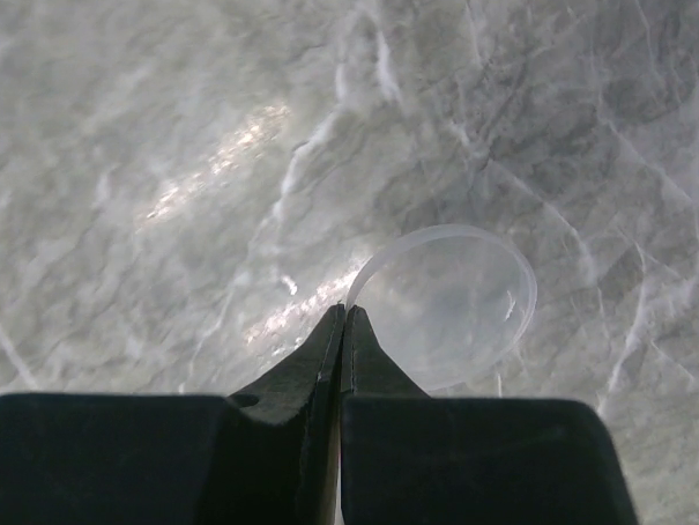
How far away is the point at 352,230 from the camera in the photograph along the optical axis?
17.9 cm

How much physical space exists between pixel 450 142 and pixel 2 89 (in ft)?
0.56

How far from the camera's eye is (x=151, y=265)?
0.20 metres

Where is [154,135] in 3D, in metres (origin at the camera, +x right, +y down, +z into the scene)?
(-0.074, -0.048, 0.174)

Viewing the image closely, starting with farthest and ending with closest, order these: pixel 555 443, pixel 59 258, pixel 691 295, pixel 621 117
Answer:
1. pixel 59 258
2. pixel 691 295
3. pixel 621 117
4. pixel 555 443

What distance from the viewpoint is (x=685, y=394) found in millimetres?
190

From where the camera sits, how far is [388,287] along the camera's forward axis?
0.19 metres

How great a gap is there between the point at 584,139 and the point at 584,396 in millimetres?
113

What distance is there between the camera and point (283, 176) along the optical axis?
17.3 cm

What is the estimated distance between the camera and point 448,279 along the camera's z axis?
182 millimetres

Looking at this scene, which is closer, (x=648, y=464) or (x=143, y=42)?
(x=143, y=42)

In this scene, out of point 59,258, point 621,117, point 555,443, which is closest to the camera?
point 555,443

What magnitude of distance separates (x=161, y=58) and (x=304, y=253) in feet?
0.29

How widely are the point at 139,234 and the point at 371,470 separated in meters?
0.19

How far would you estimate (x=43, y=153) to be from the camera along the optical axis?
18.3 cm

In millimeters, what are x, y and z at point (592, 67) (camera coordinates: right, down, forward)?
(79, -63, 143)

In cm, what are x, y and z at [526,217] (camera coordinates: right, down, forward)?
(6.6, -1.7, 16.7)

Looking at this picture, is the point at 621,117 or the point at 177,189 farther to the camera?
the point at 177,189

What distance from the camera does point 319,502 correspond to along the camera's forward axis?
0.07 metres

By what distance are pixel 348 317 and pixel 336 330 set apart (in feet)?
0.04

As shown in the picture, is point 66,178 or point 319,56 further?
point 66,178

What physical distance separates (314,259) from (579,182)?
104mm

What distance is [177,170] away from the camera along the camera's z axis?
17.8 cm
